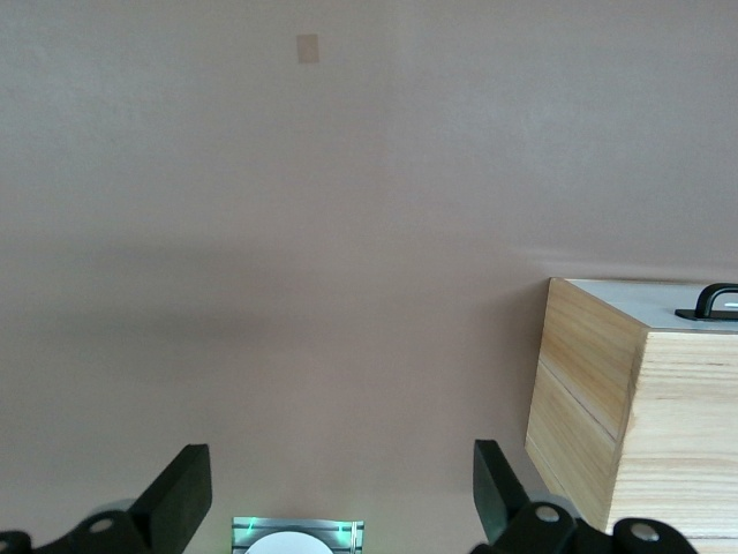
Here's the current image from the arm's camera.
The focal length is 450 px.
The handle at (703, 311) stays where it is. Does the box at (631, 438) need to move up or down in the image to get there? Answer: up
Which direction should the gripper move sideways to line up with the handle at (703, 311)? Answer: right
How should the gripper move laterally to back off from the box at (631, 438): to the right or to the left? Answer: left
